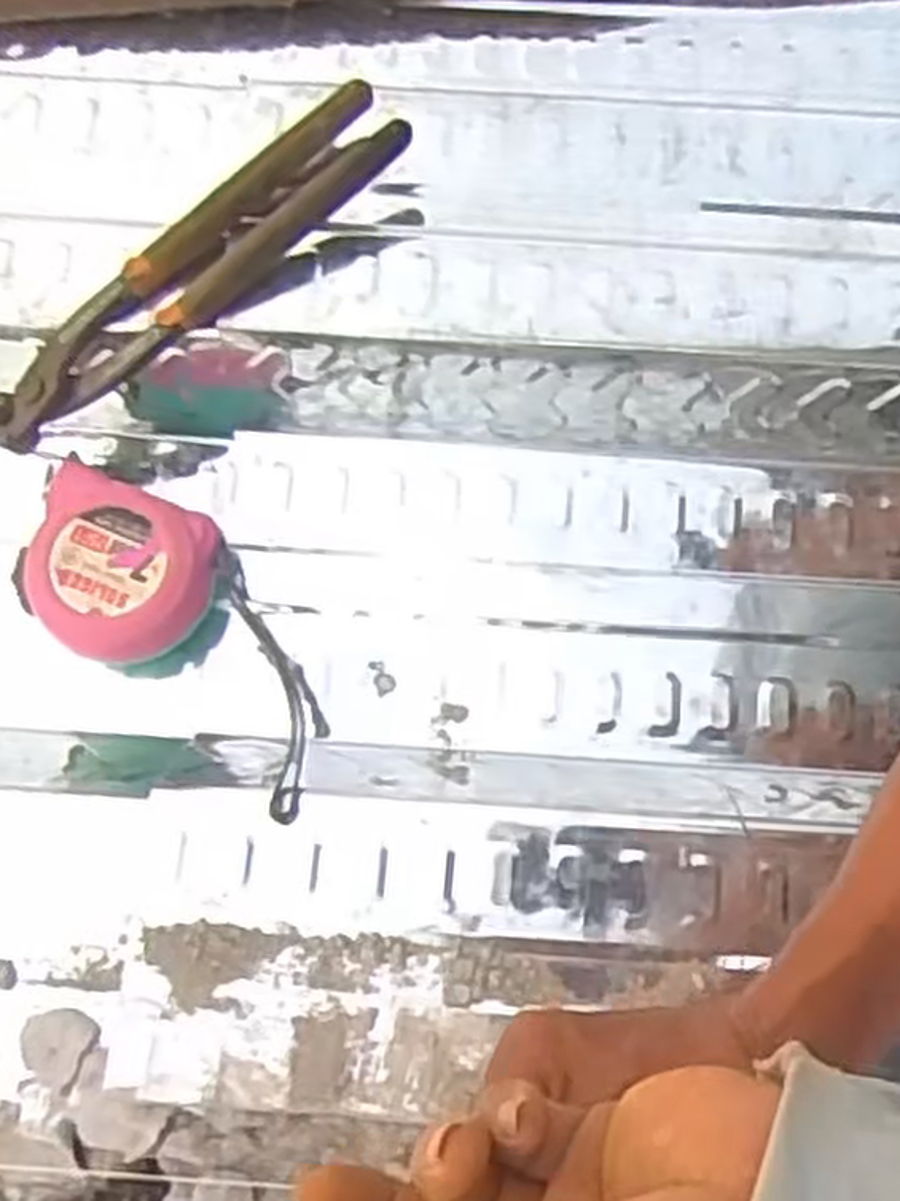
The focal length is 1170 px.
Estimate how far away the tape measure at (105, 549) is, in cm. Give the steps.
Edges: (32, 536), (208, 613)
True size ≈ 8.7 cm
Size in pixels = √((208 - 32)² + (613 - 536)²) = 192 px
Depth = focal length × true size / size in pixels = 1170 × 8.7 / 192 = 53.0 cm
